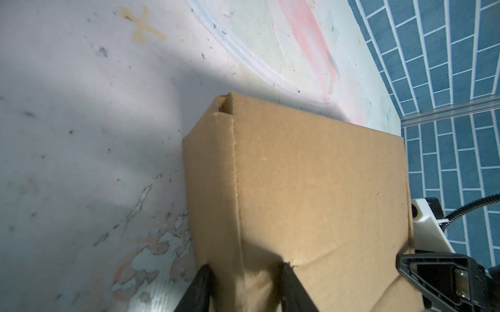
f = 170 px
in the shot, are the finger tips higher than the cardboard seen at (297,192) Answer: no
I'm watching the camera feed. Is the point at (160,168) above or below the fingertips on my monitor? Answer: above
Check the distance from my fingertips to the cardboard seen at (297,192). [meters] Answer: 0.053 meters
